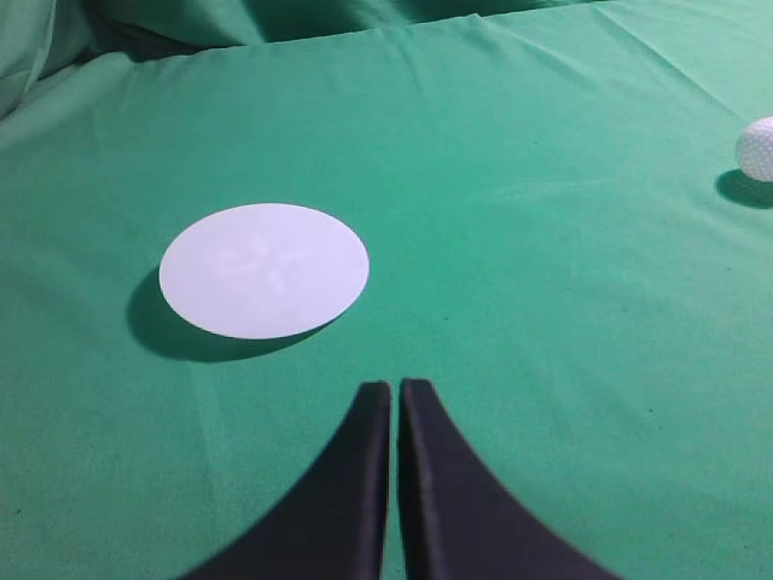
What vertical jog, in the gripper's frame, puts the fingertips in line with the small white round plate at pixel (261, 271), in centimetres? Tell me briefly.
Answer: It's 4.9 cm down in the gripper's frame.
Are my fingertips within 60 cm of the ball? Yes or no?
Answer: Yes.
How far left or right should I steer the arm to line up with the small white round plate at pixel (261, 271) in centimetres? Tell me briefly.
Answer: 7.5 cm to the left, roughly.
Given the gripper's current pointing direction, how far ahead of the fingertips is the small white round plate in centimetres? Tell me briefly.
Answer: The small white round plate: 21.4 cm.
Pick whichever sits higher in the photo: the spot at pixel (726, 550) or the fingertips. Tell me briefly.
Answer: The fingertips are higher in the photo.
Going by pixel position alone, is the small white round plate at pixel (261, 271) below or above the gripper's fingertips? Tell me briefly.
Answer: The small white round plate at pixel (261, 271) appears above the gripper's fingertips in the picture.
